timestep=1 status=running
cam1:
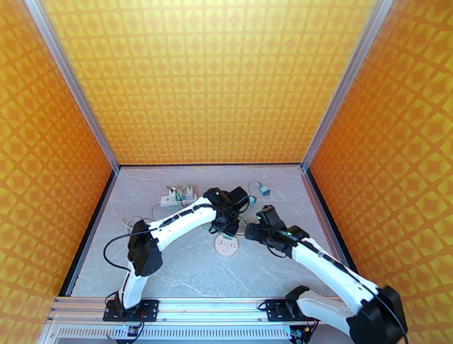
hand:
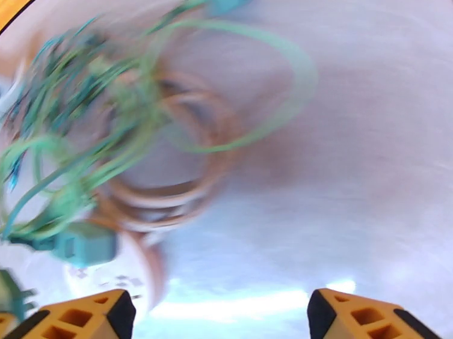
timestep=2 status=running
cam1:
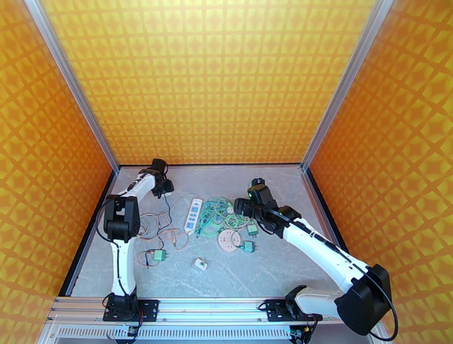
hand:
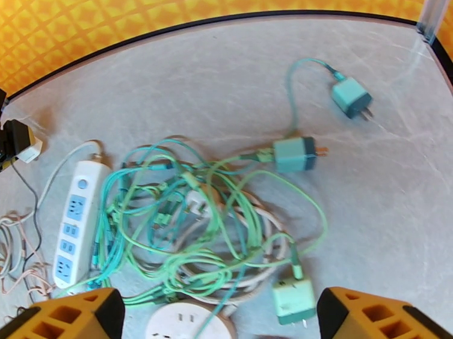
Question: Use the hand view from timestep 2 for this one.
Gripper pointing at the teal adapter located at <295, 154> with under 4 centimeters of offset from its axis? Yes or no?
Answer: no

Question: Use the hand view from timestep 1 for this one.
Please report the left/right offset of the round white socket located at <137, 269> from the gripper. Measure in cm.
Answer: 6.8 left

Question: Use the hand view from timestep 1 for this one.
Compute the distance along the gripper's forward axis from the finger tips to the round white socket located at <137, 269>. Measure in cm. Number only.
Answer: 6.7

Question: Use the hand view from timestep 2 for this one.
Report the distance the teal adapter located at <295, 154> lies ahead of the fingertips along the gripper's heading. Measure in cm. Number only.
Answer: 18.0

